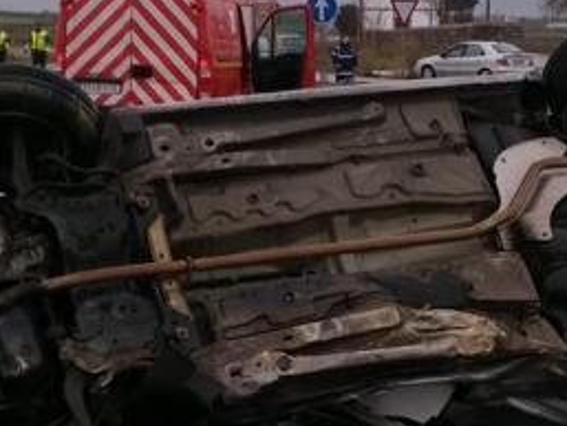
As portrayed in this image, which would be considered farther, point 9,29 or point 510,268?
point 9,29

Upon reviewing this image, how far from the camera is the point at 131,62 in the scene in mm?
11163

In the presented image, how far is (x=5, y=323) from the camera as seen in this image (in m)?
3.51

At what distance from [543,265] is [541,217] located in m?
0.16

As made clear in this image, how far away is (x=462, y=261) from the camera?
3897 mm

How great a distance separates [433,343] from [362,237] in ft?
2.44

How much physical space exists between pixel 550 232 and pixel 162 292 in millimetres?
1303

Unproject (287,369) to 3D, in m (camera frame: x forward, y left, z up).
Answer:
(3.29, -0.01, -0.42)

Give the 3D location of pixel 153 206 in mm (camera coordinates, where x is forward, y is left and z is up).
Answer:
(3840, 404, 20)

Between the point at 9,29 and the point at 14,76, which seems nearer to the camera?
the point at 14,76

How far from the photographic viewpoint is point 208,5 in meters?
11.2

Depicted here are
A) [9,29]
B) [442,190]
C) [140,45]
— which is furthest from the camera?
[9,29]

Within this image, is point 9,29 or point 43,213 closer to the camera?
point 43,213

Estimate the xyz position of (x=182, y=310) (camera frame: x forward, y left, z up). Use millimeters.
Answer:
(3603, 297, -284)

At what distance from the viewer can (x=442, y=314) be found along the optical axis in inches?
141

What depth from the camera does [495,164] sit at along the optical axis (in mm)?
4291

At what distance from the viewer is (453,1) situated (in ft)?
256

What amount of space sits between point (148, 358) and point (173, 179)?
77 cm

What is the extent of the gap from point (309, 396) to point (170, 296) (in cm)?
57

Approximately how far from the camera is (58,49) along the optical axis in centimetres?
1124

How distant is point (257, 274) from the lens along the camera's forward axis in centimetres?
386

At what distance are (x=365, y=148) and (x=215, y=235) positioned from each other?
0.69 meters

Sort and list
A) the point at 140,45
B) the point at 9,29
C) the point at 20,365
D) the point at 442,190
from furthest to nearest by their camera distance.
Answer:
the point at 9,29, the point at 140,45, the point at 442,190, the point at 20,365
